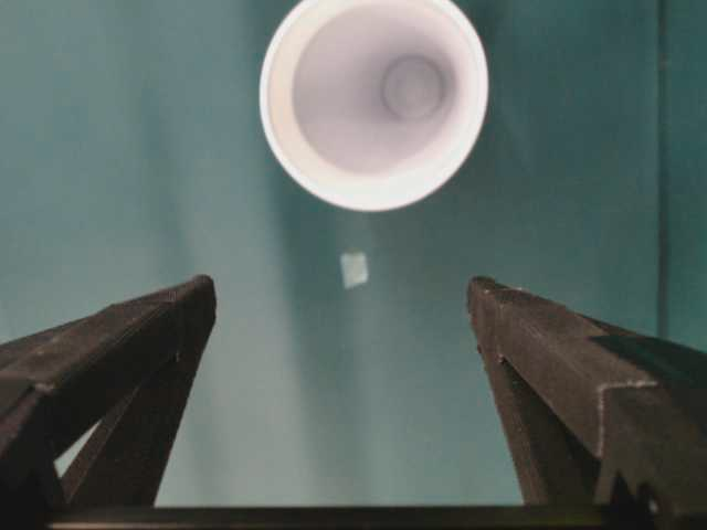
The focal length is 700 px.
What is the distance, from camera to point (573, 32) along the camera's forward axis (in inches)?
12.47

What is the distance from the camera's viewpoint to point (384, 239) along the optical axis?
1.151 feet

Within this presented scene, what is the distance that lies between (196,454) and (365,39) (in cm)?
24.7

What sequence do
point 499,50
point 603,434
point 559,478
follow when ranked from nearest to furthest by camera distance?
1. point 603,434
2. point 559,478
3. point 499,50

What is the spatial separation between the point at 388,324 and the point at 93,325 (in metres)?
0.282

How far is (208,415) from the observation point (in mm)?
386

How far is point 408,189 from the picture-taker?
0.840ft

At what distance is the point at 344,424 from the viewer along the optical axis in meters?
0.385

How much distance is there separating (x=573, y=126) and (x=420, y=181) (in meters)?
0.116

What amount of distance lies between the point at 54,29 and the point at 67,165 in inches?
2.53

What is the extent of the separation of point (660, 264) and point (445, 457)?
0.155 meters

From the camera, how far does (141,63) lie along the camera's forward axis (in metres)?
0.328

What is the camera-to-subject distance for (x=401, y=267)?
1.166 ft

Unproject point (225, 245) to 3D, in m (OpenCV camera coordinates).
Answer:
(-0.072, -0.027, 0.355)

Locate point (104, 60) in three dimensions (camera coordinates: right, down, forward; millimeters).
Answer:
(-126, -114, 328)

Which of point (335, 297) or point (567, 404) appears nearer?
point (567, 404)

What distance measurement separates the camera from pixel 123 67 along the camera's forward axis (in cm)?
32.9

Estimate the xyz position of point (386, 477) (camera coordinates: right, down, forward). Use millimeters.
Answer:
(11, 103, 394)

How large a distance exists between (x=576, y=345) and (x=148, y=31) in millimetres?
305

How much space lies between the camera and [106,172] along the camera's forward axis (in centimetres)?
34.5

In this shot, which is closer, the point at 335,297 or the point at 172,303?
the point at 172,303

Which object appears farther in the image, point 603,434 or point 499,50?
point 499,50

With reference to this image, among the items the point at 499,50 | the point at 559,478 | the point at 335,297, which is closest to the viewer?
the point at 559,478
